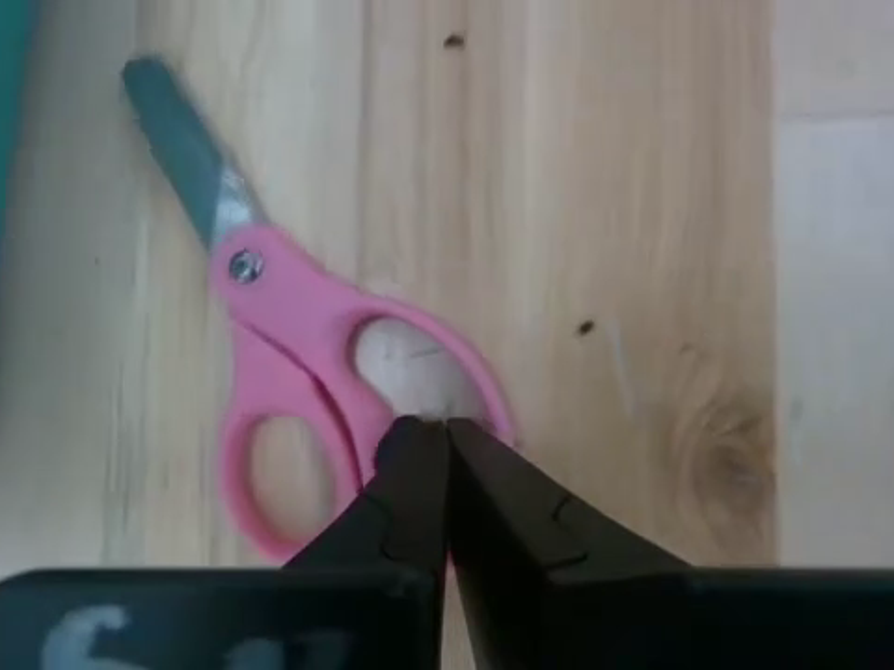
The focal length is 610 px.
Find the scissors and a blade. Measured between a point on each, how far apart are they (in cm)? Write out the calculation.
Scissors: at (300, 313), depth ≈ 11.9 cm
Blade: at (213, 192), depth ≈ 12.3 cm
Difference across the image ≈ 3.1 cm
Depth difference = 12.3 - 11.9 = 0.4 cm
Distance = sqrt(difference across the image^2 + depth difference^2) = sqrt(3.1^2 + 0.4^2) = 3.1 cm
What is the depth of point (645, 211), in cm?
10.9
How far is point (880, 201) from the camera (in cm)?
10.1
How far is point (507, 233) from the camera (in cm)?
11.4
